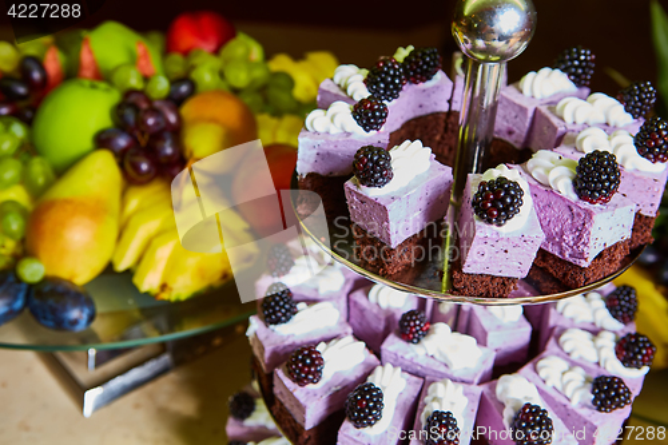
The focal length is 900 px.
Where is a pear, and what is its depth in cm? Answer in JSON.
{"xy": [78, 219], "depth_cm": 61.9}
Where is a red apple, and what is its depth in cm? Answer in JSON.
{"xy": [281, 182], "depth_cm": 63.5}
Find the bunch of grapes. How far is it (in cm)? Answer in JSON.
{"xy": [144, 138], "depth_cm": 66.7}
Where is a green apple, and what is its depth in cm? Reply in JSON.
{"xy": [72, 120], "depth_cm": 65.9}
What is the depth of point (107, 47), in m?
0.73
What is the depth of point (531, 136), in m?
0.57
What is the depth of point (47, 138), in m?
0.67
